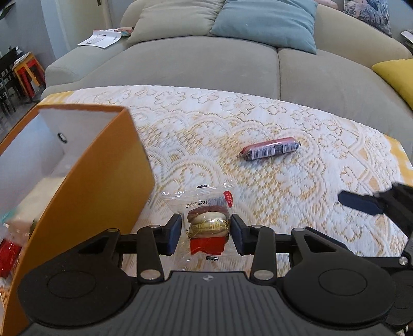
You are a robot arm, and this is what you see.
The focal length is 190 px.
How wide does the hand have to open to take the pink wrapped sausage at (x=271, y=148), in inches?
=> around 0.8 in
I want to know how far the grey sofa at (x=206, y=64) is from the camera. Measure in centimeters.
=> around 47.5 cm
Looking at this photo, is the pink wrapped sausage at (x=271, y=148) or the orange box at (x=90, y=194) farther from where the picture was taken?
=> the pink wrapped sausage
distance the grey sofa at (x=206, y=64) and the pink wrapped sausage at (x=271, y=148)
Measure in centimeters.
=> around 36.3 cm
